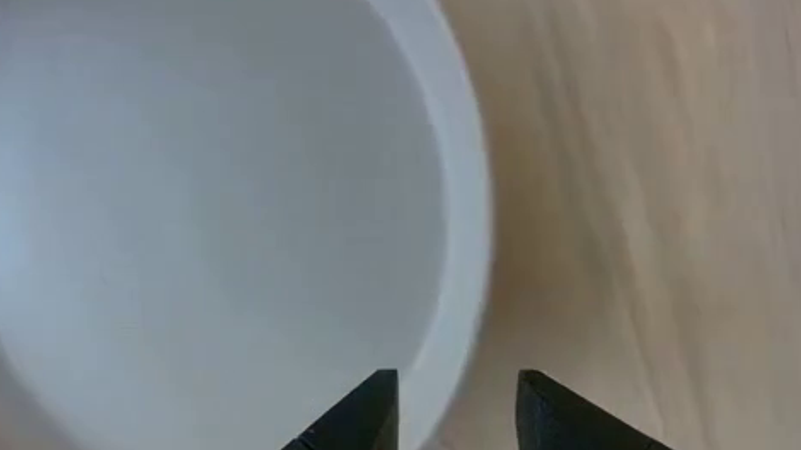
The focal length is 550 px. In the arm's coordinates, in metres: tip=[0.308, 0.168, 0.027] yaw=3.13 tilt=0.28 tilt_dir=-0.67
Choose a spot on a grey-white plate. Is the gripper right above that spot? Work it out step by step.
Grey-white plate: pixel (191, 212)
Going straight down, the gripper lands at: (484, 349)
Offset right in the picture: about -0.079 m
Offset up in the picture: about 0.035 m
Picture right, in the arm's axes = (cos(yaw), sin(yaw)) = (cos(3.13), sin(3.13)) = (-1.000, 0.012)
Picture up, in the arm's axes = (-sin(yaw), cos(yaw)) = (-0.012, -1.000)
Move = offset right * picture right + offset up * picture up = -0.079 * (-1.000, 0.012) + 0.035 * (-0.012, -1.000) = (0.079, -0.036) m
Goal = tip + move = (0.308, 0.168) + (0.079, -0.036) = (0.387, 0.132) m
Distance to move = sqrt(0.079^2 + (-0.036)^2) = 0.087 m
Lined up (within 0.02 m)? 0.087 >= 0.02, so no
